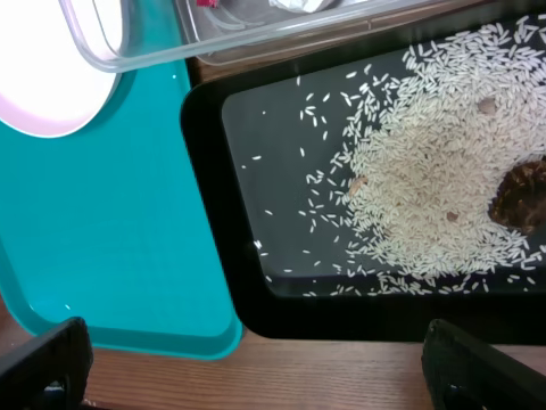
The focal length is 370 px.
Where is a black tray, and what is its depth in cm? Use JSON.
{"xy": [231, 132], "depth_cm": 27.0}
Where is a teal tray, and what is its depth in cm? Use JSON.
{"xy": [82, 203], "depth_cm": 35.0}
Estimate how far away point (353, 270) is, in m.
0.275
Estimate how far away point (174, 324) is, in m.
0.361
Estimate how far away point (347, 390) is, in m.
0.313
